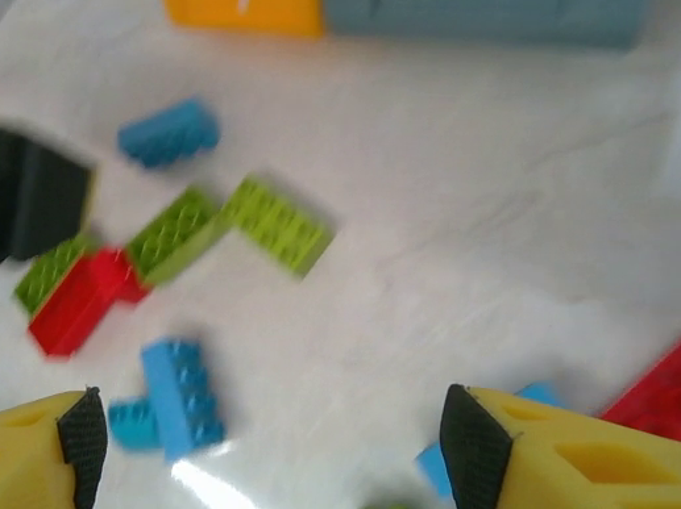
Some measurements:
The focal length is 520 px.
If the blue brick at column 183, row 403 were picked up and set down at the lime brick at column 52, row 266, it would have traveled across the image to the left.
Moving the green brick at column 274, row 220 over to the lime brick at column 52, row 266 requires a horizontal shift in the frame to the left.
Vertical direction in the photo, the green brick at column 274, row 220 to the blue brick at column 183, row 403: down.
